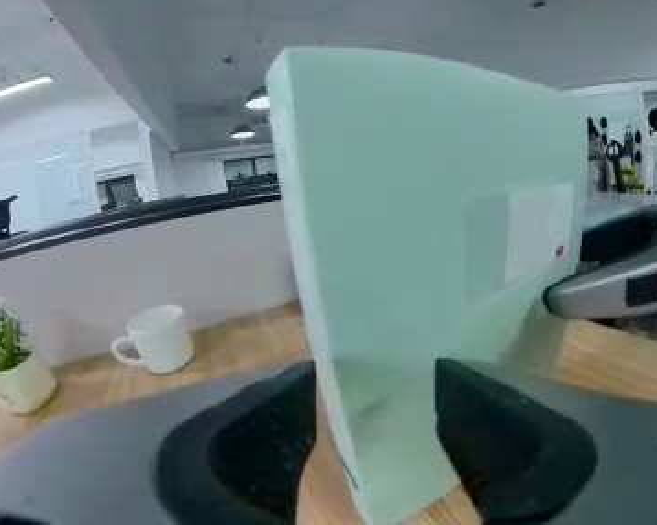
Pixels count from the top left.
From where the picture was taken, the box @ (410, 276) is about 0.3 feet away.
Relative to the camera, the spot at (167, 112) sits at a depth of 12.1 feet.
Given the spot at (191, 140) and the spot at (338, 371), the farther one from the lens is the spot at (191, 140).
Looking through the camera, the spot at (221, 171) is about 18.1 feet away.
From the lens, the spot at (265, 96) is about 10.5 feet away.
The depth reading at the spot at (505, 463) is 0.2 feet.
